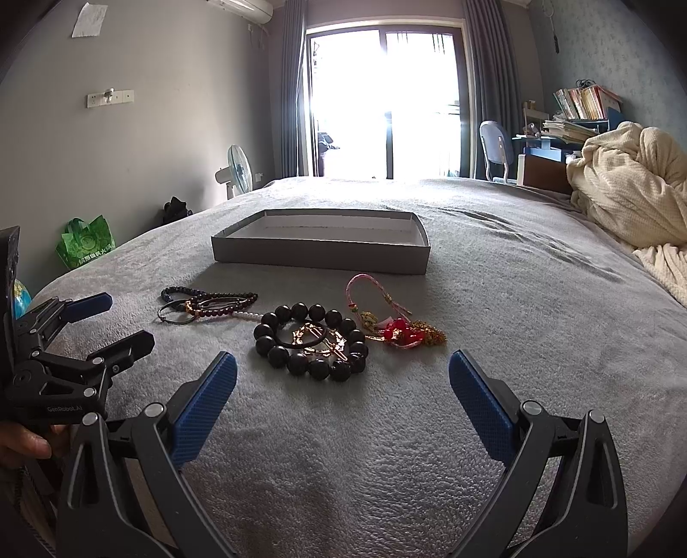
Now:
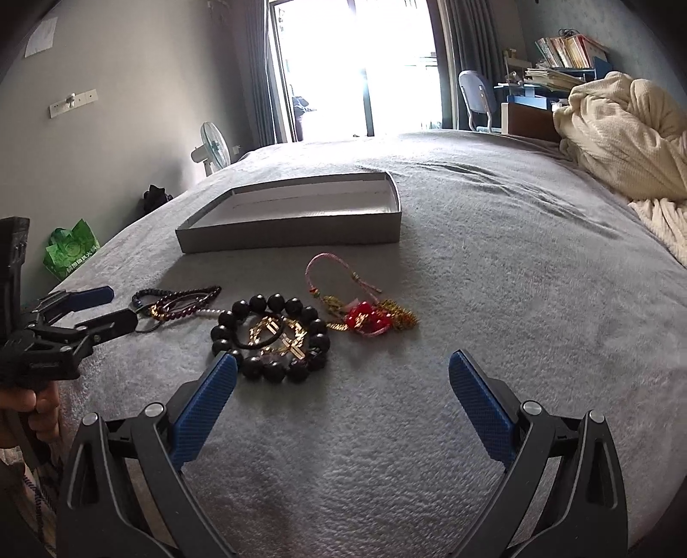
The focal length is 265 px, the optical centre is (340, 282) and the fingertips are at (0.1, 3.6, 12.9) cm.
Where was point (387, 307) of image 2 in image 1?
[418, 325]
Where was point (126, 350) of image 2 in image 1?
[157, 337]
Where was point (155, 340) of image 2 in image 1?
[189, 332]
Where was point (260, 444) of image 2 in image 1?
[306, 432]
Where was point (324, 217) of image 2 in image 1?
[357, 244]
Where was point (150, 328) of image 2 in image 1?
[184, 321]
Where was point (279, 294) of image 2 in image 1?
[319, 305]
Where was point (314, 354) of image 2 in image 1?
[357, 357]
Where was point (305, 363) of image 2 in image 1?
[349, 364]
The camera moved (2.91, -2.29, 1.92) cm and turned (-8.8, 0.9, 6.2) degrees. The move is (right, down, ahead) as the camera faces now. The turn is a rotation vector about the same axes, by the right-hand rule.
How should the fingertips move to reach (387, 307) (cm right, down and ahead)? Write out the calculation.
In image 1: (418, 325)
Lens distortion: small
Without the rotation = (418, 325) rotated by (8.8, -0.9, -6.2) degrees = (415, 276)
Parallax in y = 276 - 307 = -31 px
Pixels from centre = 276 - 282 = -6 px
Depth = (focal length × move down - pixels from centre × move ahead) / parallax = (265 × (-2.29) - (-6) × 1.92) / (-31) = (-606.85 - (-11.52)) / (-31) = -595.33 / (-31) = 19.2 cm
Right of the camera = (x - centre x) × depth / focal length = (387 - 340) × 19.2 / 265 = 3.4 cm
Down from the camera = (y - centre y) × depth / focal length = (307 - 282) × 19.2 / 265 = 1.8 cm
Offset = (right, down, depth) - fingertips = (3.4, 1.8, 19.2) - (0.1, 3.6, 12.9) = (3.3, -1.8, 6.3) cm
Would the fingertips close on that exact spot? no
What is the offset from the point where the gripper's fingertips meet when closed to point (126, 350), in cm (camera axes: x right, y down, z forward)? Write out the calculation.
In image 1: (157, 337)
Lens distortion: too large to triangulate
Depth ≈ 16.7 cm
Right of the camera ≈ -18.4 cm
Down from the camera ≈ 5.9 cm
Offset = (right, down, depth) - fingertips = (-18.4, 5.9, 16.7) - (0.1, 3.6, 12.9) = (-18.5, 2.3, 3.8) cm
Would the fingertips close on that exact spot? no
